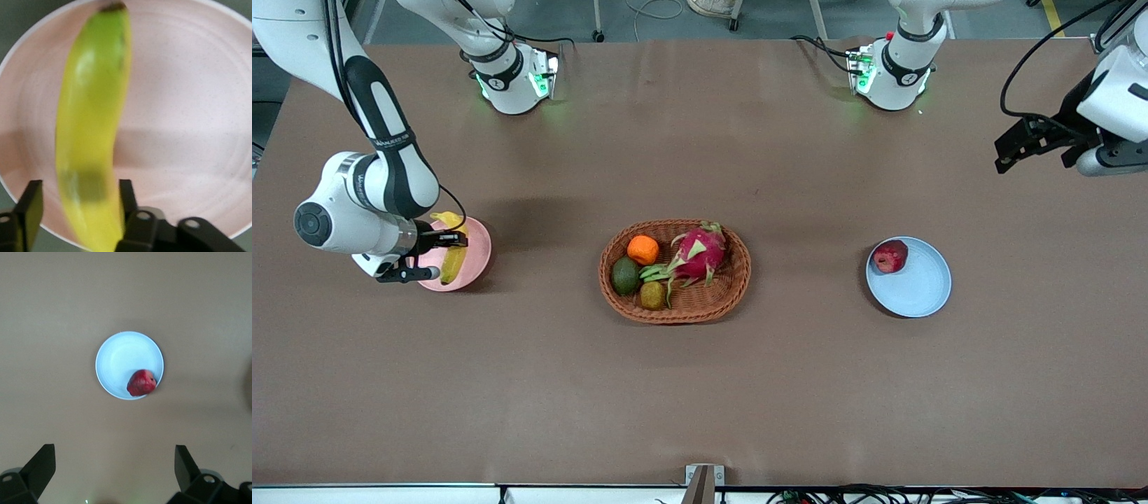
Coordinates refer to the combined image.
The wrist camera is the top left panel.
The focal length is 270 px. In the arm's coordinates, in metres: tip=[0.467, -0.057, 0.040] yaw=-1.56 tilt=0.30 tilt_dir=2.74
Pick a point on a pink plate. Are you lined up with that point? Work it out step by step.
Pink plate: at (209, 108)
Where the gripper would land: (79, 193)
Error right in the image ~ 0.080 m
Error up in the image ~ 0.040 m
Image right, in the arm's axes = (cos(yaw), sin(yaw)) = (cos(-1.56), sin(-1.56)) = (0.011, -1.000)
Image up, in the arm's axes = (-sin(yaw), cos(yaw)) = (1.000, 0.011)
Move = error right * image right + error up * image up = 0.080 * (0.011, -1.000) + 0.040 * (1.000, 0.011) = (0.041, -0.080) m
Target = tip + move = (0.467, -0.057) + (0.041, -0.080) = (0.508, -0.137) m
Distance to move = sqrt(0.041**2 + (-0.080)**2) = 0.090 m
Lined up (within 0.02 m)? 0.090 >= 0.02, so no
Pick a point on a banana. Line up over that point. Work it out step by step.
Banana: at (92, 108)
Where the gripper would land: (79, 193)
Error right in the image ~ 0.008 m
Error up in the image ~ 0.054 m
Image right, in the arm's axes = (cos(yaw), sin(yaw)) = (cos(-1.56), sin(-1.56)) = (0.011, -1.000)
Image up, in the arm's axes = (-sin(yaw), cos(yaw)) = (1.000, 0.011)
Move = error right * image right + error up * image up = 0.008 * (0.011, -1.000) + 0.054 * (1.000, 0.011) = (0.054, -0.007) m
Target = tip + move = (0.467, -0.057) + (0.054, -0.007) = (0.521, -0.064) m
Distance to move = sqrt(0.054**2 + (-0.007)**2) = 0.054 m
Lined up already (within 0.02 m)? 0.054 >= 0.02, so no
